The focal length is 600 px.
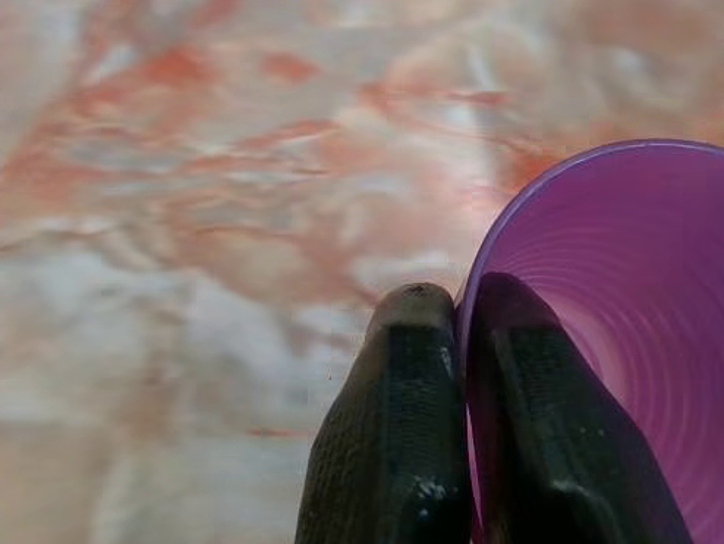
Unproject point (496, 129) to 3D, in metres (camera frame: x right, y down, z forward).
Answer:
(0.060, -0.063, 0.258)

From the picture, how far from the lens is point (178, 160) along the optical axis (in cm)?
25.3

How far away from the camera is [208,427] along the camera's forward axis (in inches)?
7.81

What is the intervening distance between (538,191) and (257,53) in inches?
8.59

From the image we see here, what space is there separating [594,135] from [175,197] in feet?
0.595

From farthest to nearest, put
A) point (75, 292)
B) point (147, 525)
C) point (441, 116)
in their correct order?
point (441, 116) > point (75, 292) > point (147, 525)

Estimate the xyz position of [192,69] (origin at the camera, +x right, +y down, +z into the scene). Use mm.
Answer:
(-78, -94, 279)

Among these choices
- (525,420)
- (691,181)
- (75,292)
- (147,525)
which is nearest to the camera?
(525,420)

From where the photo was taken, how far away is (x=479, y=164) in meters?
0.249

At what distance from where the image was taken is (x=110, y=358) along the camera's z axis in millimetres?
211

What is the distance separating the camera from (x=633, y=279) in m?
0.129

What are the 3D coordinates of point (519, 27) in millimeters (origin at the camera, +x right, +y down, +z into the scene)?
(80, -123, 291)

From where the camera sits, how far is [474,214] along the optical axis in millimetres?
236

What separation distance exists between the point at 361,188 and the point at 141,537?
14.5 centimetres

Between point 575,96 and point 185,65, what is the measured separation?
0.182 meters

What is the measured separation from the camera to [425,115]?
0.863 feet

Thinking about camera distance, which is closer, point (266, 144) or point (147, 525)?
point (147, 525)

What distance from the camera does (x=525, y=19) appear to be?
29.4 centimetres

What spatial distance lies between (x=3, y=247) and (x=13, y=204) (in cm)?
2.0

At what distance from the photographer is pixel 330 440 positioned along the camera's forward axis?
0.063m

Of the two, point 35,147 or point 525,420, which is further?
point 35,147

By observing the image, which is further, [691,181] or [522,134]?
[522,134]
